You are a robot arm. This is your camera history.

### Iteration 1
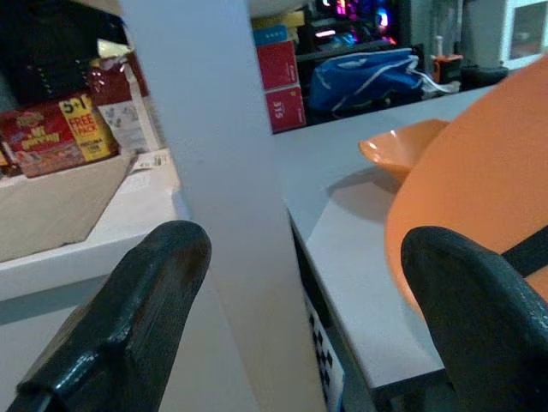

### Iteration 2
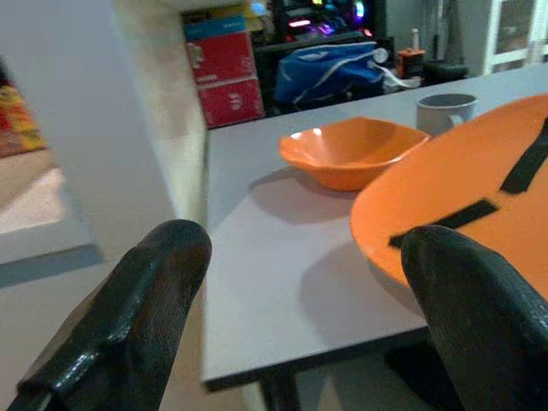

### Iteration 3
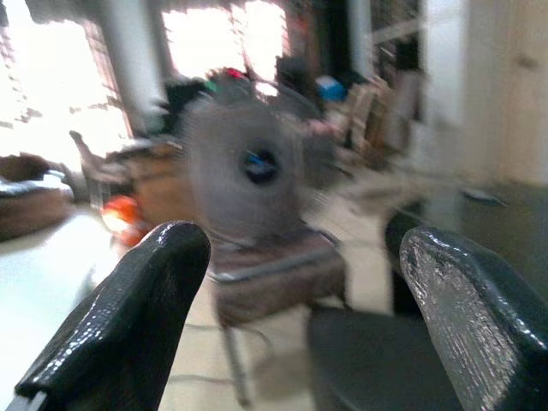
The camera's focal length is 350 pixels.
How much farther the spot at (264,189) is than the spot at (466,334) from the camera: 0.87 m.
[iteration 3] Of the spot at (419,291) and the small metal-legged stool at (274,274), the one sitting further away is the small metal-legged stool at (274,274).
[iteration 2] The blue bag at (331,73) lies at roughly 0.93 m from the camera.
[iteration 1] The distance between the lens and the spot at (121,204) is 0.44 m.
